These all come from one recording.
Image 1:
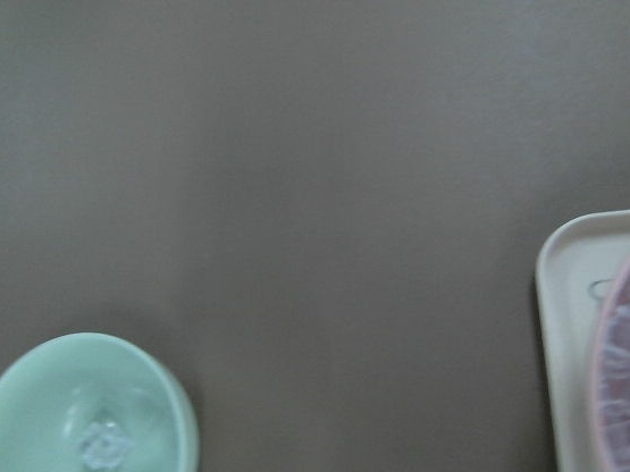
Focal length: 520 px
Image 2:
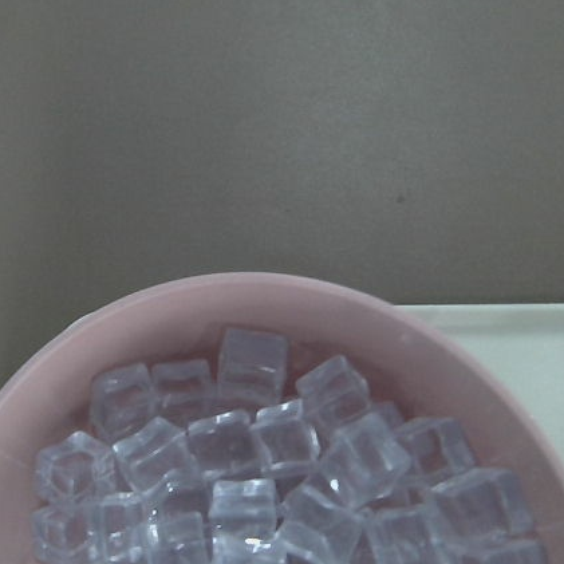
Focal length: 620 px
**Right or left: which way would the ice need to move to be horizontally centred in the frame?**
right

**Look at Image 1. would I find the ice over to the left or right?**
left

